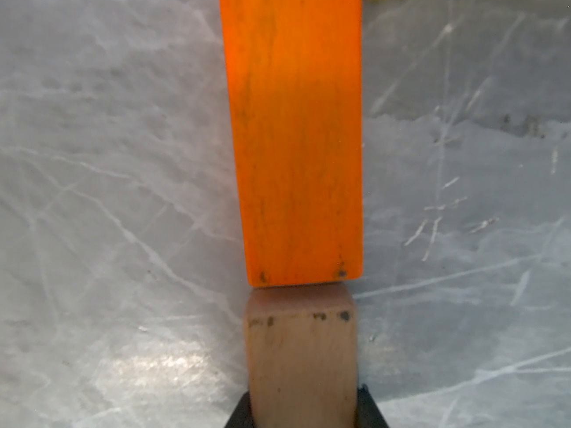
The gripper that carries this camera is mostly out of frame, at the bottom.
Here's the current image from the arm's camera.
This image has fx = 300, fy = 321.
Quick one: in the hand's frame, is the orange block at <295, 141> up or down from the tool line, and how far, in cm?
7.6 cm up
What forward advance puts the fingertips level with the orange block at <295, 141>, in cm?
0.6 cm
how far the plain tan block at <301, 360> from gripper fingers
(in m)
0.032 m
